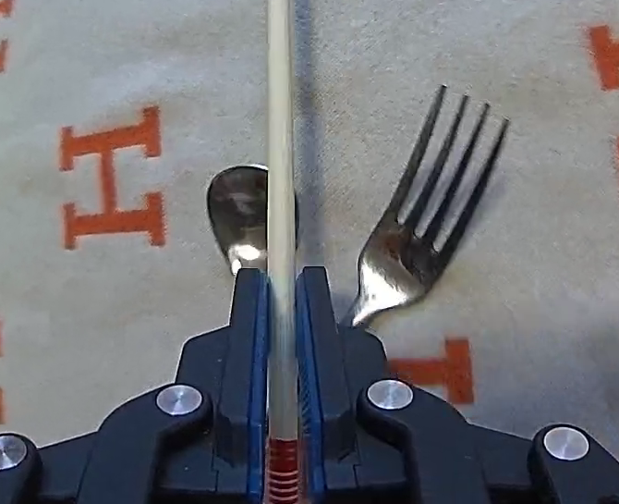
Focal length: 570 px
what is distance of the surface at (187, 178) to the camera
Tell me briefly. Around 166 mm.
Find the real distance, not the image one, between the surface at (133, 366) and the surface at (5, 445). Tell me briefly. My estimate is 104 mm.
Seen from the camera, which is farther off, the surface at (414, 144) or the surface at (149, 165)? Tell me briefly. I'd go with the surface at (149, 165).
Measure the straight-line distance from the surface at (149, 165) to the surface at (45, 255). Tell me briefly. My estimate is 57 mm.
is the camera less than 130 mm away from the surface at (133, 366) nope
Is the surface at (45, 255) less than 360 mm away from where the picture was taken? yep
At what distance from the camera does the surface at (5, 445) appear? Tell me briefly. It's 69 mm away.
